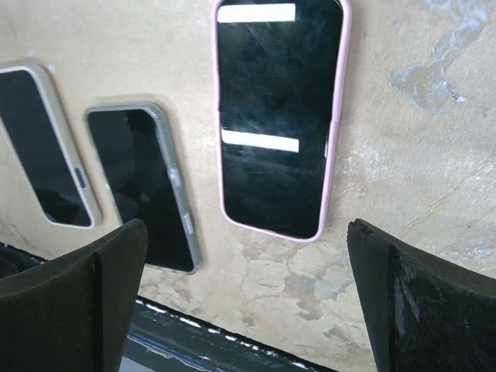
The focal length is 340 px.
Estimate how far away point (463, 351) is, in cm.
7.0
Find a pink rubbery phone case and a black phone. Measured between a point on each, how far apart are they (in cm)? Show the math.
Pink rubbery phone case: at (335, 110), depth ≈ 18.4 cm
Black phone: at (280, 36), depth ≈ 17.8 cm
Offset in the image plane ≈ 4.9 cm
Depth offset = 18.4 - 17.8 = 0.6 cm
Straight-line distance = sqrt(offset in the image plane^2 + depth offset^2) = sqrt(4.9^2 + 0.6^2) = 4.9 cm
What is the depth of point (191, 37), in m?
0.21
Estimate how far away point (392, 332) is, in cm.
10.4
